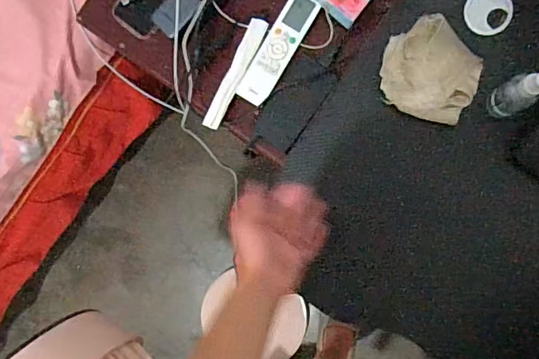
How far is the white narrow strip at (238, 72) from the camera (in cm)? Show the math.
Edge pixels: (261, 19), (209, 128)
Actual size ≈ 19.0 cm
Size in the image = √((261 − 209)² + (128 − 19)²) = 121 px
Focal length ≈ 460 px
Depth = focal length × actual size ÷ size in the image = 460 × 19.0 ÷ 121 = 72.2 cm
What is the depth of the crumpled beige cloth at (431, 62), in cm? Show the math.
Edge pixels: (436, 13), (436, 123)
Actual size ≈ 13.5 cm
Size in the image = 123 − 13 = 110 px
Depth = focal length × actual size ÷ size in the image = 460 × 13.5 ÷ 110 = 56.5 cm
